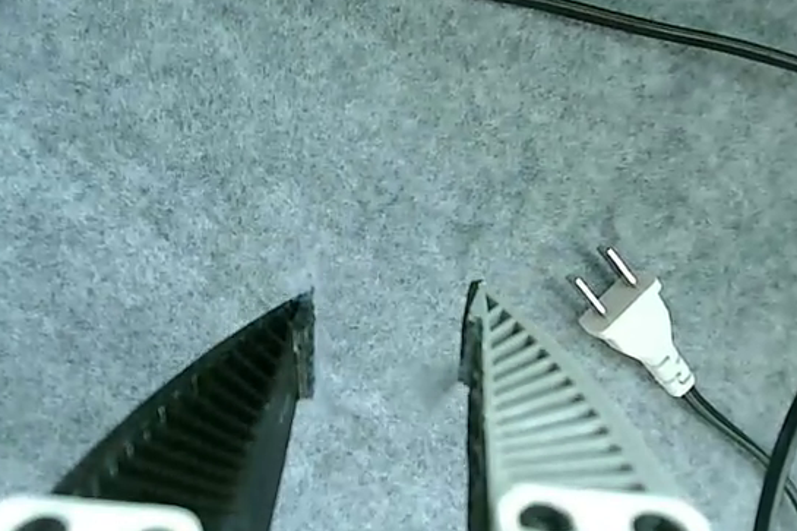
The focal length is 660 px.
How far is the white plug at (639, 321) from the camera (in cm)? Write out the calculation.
Actual size ≈ 2.0 cm
Edge pixels: (618, 350), (660, 294)
Size in pixels = √((660 − 618)² + (350 − 294)²) = 70 px
Distance = focal length × actual size ÷ size in pixels = 660 × 2.0 ÷ 70 = 18.9 cm
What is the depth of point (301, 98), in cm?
18.3
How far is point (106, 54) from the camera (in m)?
0.18
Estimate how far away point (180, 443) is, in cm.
9.0
